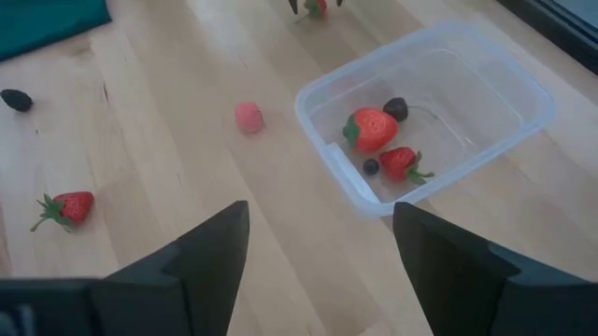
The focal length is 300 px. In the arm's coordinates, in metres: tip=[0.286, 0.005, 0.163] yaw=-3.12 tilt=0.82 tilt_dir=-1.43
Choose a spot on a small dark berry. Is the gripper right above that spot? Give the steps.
Small dark berry: at (370, 164)
Going straight down, the gripper lands at: (335, 275)
Offset right in the image ≈ 0.040 m
Offset up in the image ≈ 0.103 m
Image right, in the arm's axes = (cos(yaw), sin(yaw)) = (cos(-3.12), sin(-3.12)) = (-1.000, -0.022)
Image up, in the arm's axes = (-sin(yaw), cos(yaw)) = (0.022, -1.000)
Move = offset right × image right + offset up × image up = 0.040 × (-1.000, -0.022) + 0.103 × (0.022, -1.000) = (-0.038, -0.104) m
Goal = tip + move = (0.286, 0.005) + (-0.038, -0.104) = (0.248, -0.099) m
Length of the move = √((-0.038)² + (-0.104)²) = 0.111 m
Lined up (within 0.02 m)? 0.111 ≥ 0.02, so no
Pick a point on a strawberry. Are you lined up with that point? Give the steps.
Strawberry: at (67, 208)
Going straight down, the gripper lands at: (335, 275)
Offset right in the image ≈ -0.256 m
Offset up in the image ≈ 0.060 m
Image right, in the arm's axes = (cos(yaw), sin(yaw)) = (cos(-3.12), sin(-3.12)) = (-1.000, -0.022)
Image up, in the arm's axes = (-sin(yaw), cos(yaw)) = (0.022, -1.000)
Move = offset right × image right + offset up × image up = -0.256 × (-1.000, -0.022) + 0.060 × (0.022, -1.000) = (0.257, -0.054) m
Goal = tip + move = (0.286, 0.005) + (0.257, -0.054) = (0.543, -0.049) m
Length of the move = √(0.257² + (-0.054)²) = 0.263 m
Lined up (within 0.02 m)? 0.263 ≥ 0.02, so no
